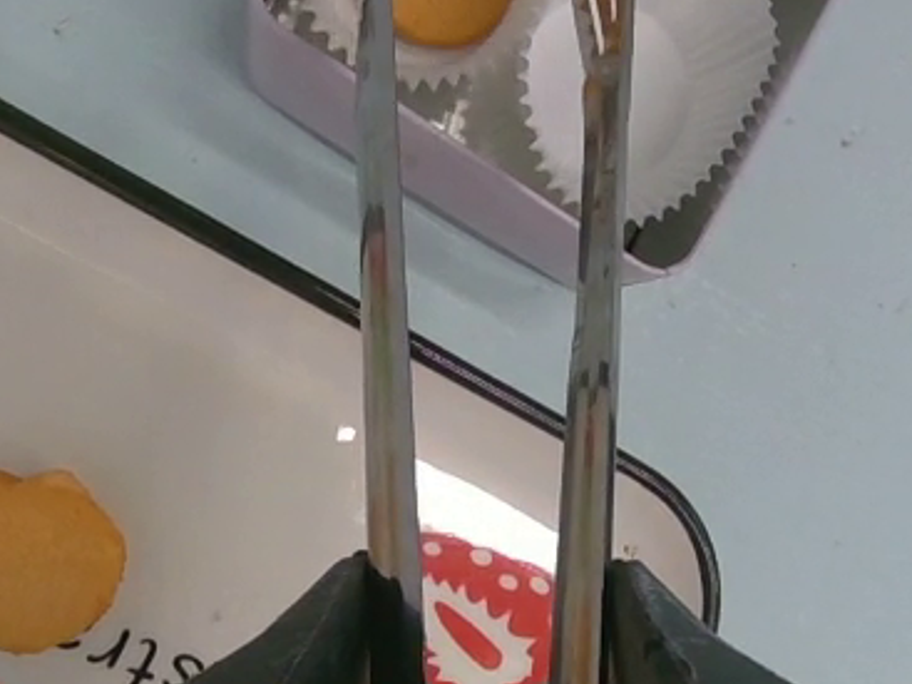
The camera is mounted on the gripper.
Input: Would tapping the tray located at (31,312) from the right move it closer to the middle of the image?
A. no B. yes
Output: A
Input: If air were blown at the orange cookie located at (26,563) from the photo's middle outward, which way would the orange cookie be pushed, right or left?
A. left B. right
Output: A
Input: To tow the orange cookie further from the centre of the photo, which side of it should the rope be tied to, left or right?
A. left B. right
Output: A
